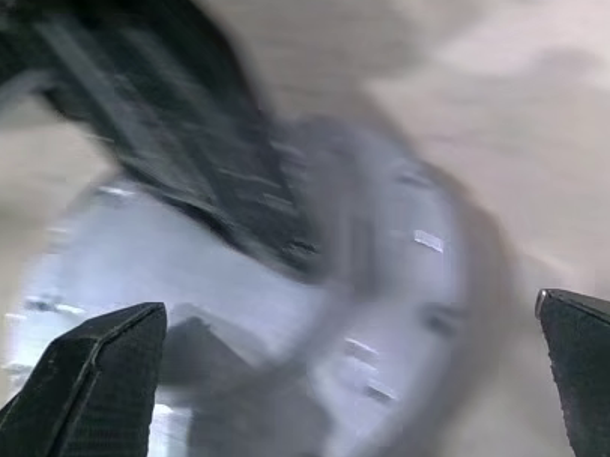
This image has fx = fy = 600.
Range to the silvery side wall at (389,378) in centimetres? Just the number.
11.0

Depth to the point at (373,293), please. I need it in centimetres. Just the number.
11.9

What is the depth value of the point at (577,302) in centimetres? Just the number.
9.0

